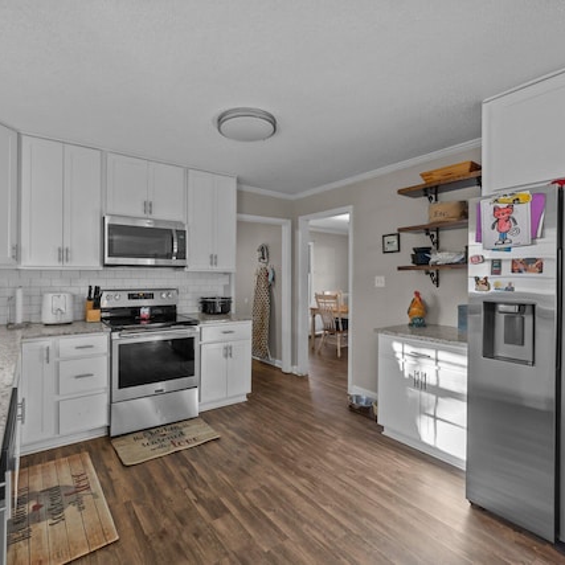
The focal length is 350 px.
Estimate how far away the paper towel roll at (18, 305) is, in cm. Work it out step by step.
Endpoints: (19, 287), (19, 324)
Actual span ~ 29.0 cm
Span in pixels = 324 - 287 = 37 px
Distance from the camera = focal length * actual span / span in pixels = 350 * 29.0 / 37 = 274.3 cm
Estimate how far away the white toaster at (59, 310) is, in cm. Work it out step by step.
Endpoints: (40, 310), (73, 310)
Actual span ~ 26.9 cm
Span in pixels = 73 - 40 = 33 px
Distance from the camera = focal length * actual span / span in pixels = 350 * 26.9 / 33 = 285.3 cm
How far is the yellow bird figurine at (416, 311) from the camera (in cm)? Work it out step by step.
Endpoints: (417, 290), (414, 327)
Actual span ~ 31.7 cm
Span in pixels = sqrt((417 - 414)**2 + (327 - 290)**2) = 37 px
Distance from the camera = focal length * actual span / span in pixels = 350 * 31.7 / 37 = 299.9 cm
